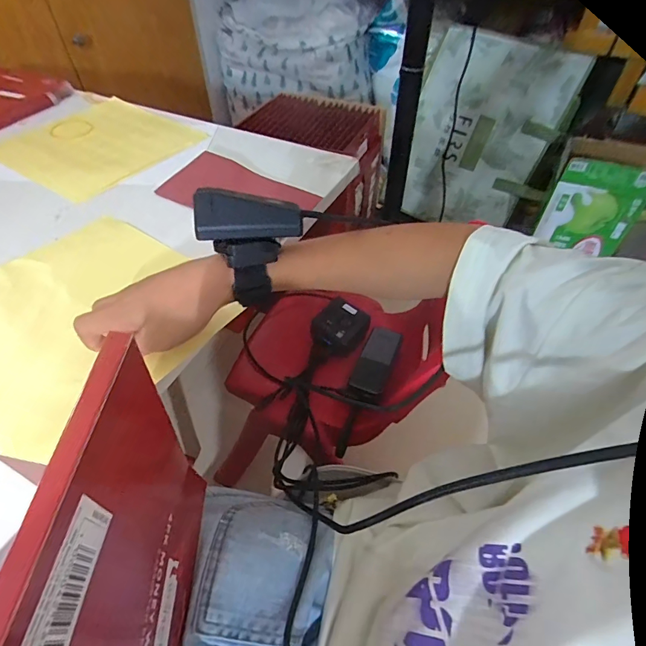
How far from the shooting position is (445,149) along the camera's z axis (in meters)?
1.127

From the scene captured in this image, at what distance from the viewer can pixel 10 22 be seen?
79.0 centimetres

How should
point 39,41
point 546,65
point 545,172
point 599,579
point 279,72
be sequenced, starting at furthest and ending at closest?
point 279,72, point 545,172, point 546,65, point 39,41, point 599,579

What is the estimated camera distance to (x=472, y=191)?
1.165 m

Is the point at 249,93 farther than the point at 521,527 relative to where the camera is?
Yes

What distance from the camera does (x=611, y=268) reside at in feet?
0.772

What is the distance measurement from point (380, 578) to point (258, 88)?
1.414 meters

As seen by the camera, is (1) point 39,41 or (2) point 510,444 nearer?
(2) point 510,444

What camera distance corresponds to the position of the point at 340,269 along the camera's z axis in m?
0.300

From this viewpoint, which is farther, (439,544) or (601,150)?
(601,150)

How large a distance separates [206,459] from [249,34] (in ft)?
4.016

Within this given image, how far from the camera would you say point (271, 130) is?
814 mm

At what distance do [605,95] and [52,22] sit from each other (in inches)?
51.76

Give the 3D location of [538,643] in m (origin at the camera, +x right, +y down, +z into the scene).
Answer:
(0.093, 0.139, 0.176)

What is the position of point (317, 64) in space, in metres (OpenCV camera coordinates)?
(-0.017, -0.750, 1.180)

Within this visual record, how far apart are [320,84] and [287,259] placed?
3.884ft

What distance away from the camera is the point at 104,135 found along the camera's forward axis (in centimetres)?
58.0

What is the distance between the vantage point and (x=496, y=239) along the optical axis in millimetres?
295

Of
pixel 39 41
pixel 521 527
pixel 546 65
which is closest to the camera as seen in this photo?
pixel 521 527

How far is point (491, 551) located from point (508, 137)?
1114 millimetres

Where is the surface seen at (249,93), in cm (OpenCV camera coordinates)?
(-24.2, -75.7, 134.1)

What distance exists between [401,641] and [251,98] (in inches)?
58.07

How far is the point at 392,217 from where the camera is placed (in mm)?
1366
